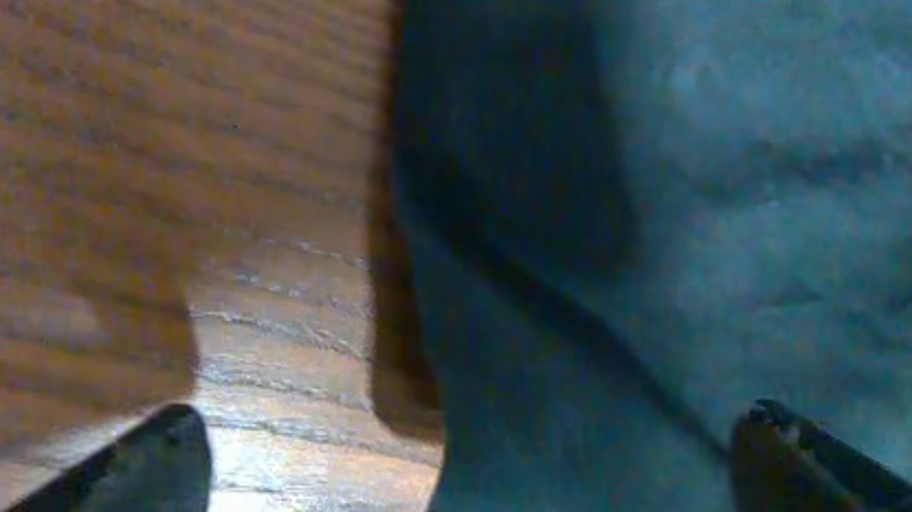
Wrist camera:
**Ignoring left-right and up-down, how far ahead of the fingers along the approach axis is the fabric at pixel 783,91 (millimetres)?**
Around 69 millimetres

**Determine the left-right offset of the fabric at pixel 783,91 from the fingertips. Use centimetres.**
Right 6.4 centimetres

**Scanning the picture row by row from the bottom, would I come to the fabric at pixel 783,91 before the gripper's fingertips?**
No

